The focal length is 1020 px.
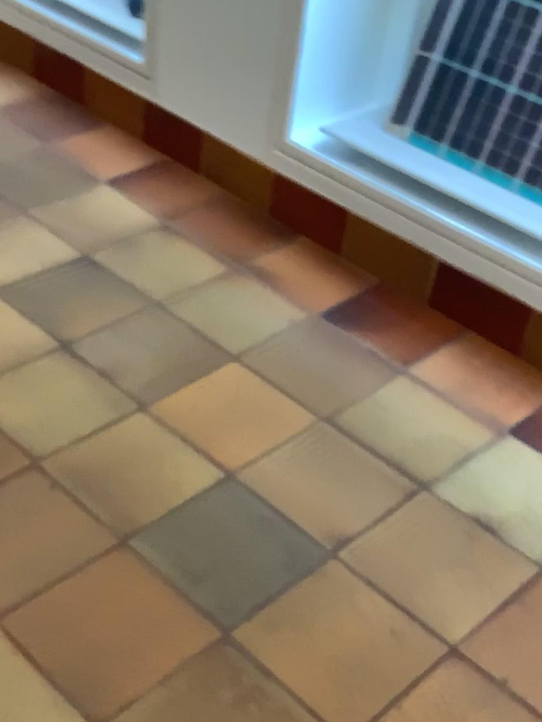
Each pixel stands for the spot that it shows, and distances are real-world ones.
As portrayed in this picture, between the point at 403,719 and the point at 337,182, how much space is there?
1320 mm

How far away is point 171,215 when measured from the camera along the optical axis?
2.56m

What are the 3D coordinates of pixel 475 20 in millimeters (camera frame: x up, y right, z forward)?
(740, 442, 2307)

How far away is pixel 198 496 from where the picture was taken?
5.88 feet

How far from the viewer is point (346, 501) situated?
71.7 inches

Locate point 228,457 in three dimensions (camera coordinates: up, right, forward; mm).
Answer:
(-179, -79, 1876)

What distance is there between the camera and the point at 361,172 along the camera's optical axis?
2396 millimetres

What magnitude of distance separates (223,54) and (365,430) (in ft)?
3.51

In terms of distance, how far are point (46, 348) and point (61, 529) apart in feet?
1.64

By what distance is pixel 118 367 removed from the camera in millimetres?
2052

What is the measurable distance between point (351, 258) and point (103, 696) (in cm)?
130

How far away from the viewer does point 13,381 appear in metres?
1.98

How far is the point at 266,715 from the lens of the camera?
57.3 inches

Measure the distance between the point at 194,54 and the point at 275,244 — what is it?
1.74ft

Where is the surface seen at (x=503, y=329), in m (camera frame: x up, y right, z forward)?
(0.07, 0.50, 2.24)

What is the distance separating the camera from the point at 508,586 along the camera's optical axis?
1.71m

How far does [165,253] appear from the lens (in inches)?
95.3
